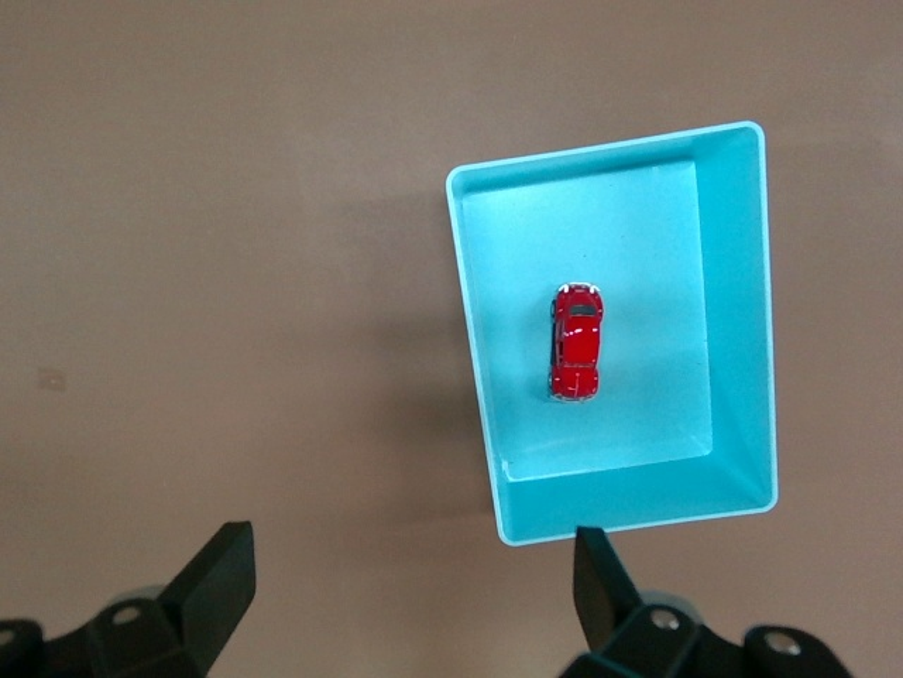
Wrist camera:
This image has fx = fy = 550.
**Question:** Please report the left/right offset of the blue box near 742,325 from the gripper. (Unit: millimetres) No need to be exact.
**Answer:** 261 to the right

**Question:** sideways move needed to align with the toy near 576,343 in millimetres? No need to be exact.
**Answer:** 125 to the right

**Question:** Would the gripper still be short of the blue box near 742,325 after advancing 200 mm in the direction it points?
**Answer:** Yes

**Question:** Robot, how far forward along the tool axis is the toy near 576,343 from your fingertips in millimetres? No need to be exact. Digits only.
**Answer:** 339

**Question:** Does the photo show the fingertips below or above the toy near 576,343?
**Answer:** Below

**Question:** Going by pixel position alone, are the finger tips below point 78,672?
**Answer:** No

